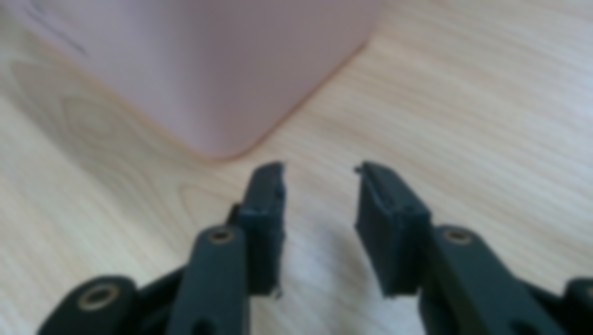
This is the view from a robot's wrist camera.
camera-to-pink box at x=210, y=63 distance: 4.1 inches
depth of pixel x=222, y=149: 5.5 inches
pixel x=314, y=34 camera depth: 5.5 inches
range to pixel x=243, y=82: 4.7 inches
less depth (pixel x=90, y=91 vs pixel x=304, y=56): pixel x=304, y=56
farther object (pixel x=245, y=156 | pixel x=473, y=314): pixel x=245, y=156
